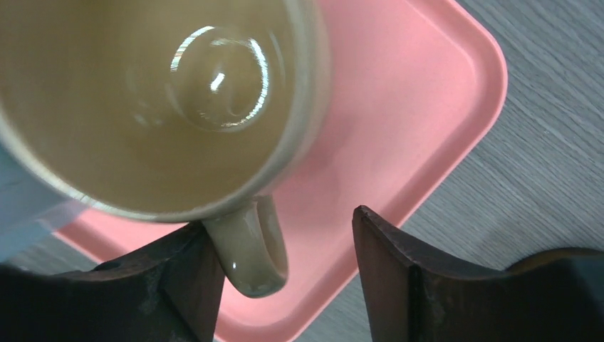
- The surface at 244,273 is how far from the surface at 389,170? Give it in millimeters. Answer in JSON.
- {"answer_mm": 106}
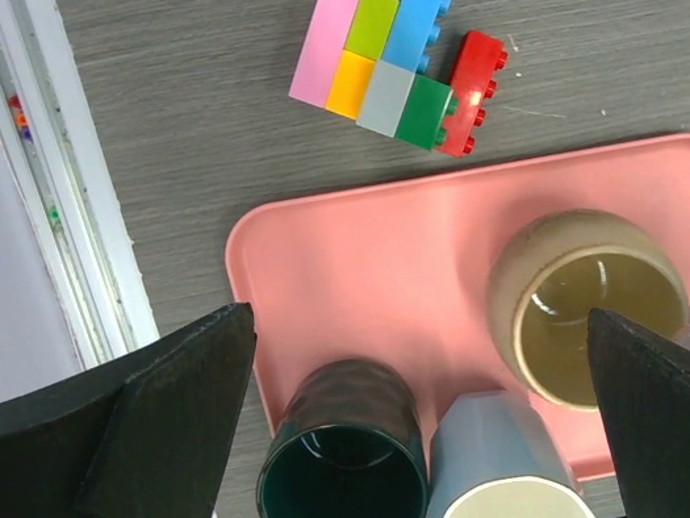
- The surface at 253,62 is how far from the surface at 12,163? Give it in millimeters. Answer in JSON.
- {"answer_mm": 163}
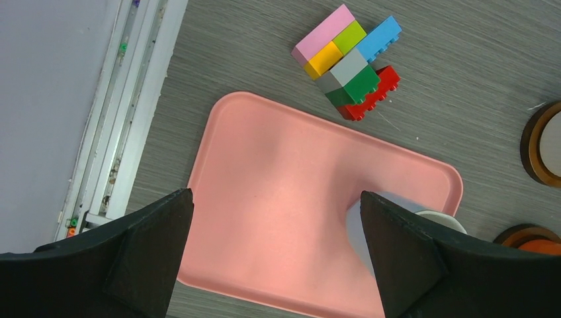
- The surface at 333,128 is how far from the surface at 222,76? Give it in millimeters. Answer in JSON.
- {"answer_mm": 133}
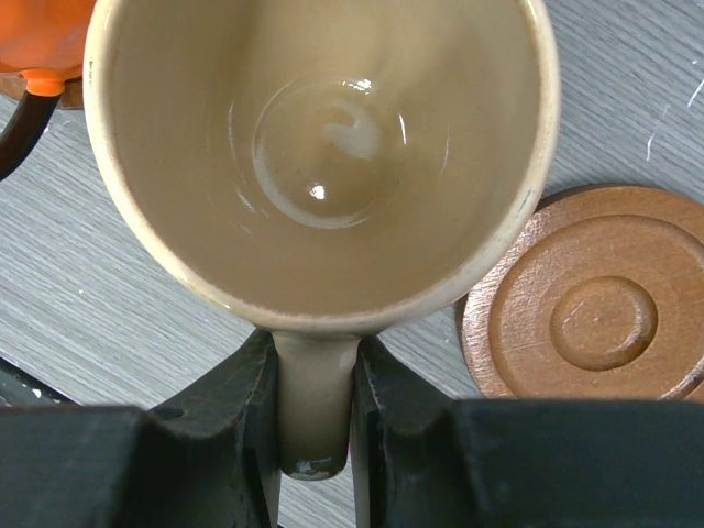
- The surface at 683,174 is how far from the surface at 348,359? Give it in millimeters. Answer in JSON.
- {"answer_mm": 157}
